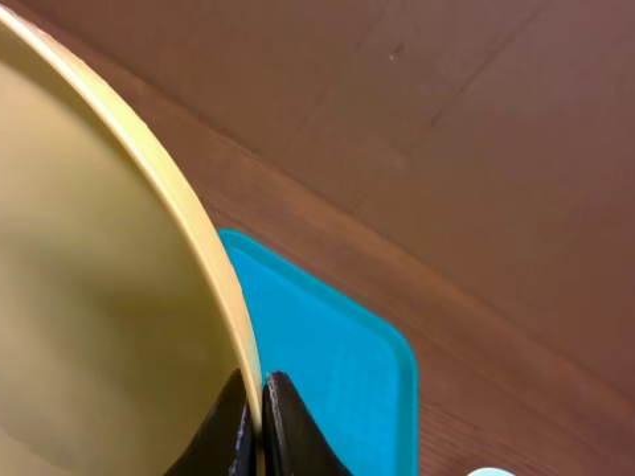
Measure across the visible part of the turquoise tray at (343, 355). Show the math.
Physical size ≈ 31.2 cm
Opposite edges: (221, 230), (416, 448)
Apparent size = √((416 − 221)² + (448 − 230)²) = 292 px
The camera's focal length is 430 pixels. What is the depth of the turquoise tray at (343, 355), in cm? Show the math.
Distance from the camera = focal length × physical size / apparent size = 430 × 31.2 / 292 = 45.9 cm
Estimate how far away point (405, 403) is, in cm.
47.7
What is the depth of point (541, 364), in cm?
68.2
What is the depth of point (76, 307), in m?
0.126
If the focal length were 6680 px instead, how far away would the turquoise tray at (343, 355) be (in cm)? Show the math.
Distance from the camera = focal length × physical size / apparent size = 6680 × 31.2 / 292 = 713.8 cm
